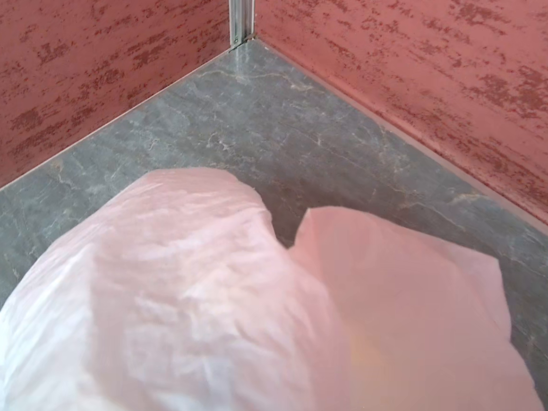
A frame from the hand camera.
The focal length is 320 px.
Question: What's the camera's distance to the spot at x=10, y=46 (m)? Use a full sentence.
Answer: The z-distance from the camera to the spot at x=10, y=46 is 0.336 m.

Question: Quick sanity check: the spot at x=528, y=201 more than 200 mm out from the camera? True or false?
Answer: True

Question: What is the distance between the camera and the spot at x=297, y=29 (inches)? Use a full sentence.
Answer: The distance between the lens and the spot at x=297, y=29 is 21.3 in.

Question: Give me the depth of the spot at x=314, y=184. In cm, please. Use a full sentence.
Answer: The z-distance from the camera to the spot at x=314, y=184 is 44.3 cm.

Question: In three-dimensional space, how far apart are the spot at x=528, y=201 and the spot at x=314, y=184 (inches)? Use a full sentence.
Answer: As the crow flies, the spot at x=528, y=201 to the spot at x=314, y=184 is 10.3 in.

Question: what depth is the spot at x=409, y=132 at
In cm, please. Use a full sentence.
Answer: The distance from the camera to the spot at x=409, y=132 is 50.0 cm.

